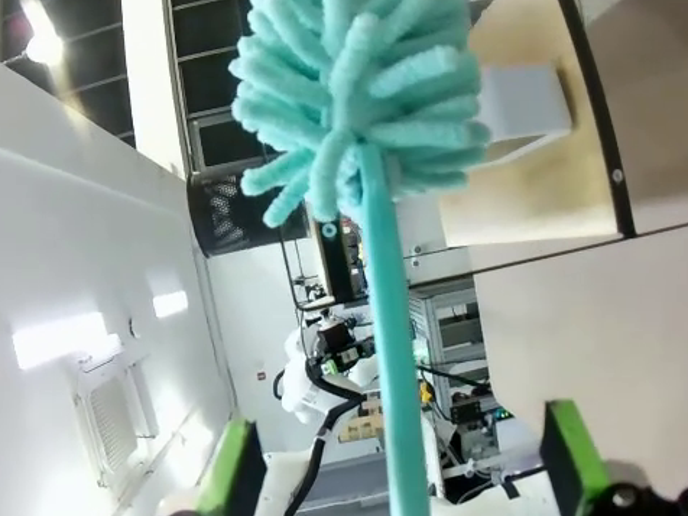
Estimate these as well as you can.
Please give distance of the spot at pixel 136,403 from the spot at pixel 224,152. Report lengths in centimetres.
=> 349 centimetres
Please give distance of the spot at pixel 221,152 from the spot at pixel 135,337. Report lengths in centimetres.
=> 300 centimetres
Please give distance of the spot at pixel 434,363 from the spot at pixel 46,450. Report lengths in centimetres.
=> 191 centimetres
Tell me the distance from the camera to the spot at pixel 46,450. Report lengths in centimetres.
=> 210 centimetres
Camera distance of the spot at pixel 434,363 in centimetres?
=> 231 centimetres
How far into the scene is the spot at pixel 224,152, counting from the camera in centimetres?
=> 595 centimetres
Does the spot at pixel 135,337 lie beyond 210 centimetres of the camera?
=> yep
